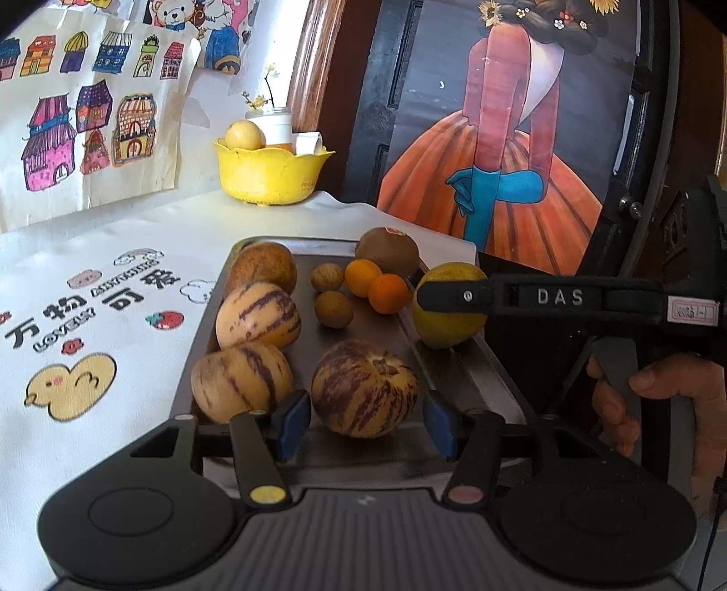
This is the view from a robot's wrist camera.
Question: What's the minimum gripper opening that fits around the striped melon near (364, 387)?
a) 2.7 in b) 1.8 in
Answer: b)

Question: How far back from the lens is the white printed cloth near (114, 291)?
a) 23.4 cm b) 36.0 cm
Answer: a)

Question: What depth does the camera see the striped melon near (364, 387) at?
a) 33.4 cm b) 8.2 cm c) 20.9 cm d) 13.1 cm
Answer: d)

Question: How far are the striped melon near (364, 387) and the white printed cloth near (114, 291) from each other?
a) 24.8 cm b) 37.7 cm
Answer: a)

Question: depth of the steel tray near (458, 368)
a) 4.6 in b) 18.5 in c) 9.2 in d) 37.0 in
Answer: c)

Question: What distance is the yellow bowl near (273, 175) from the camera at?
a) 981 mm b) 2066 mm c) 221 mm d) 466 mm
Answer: d)

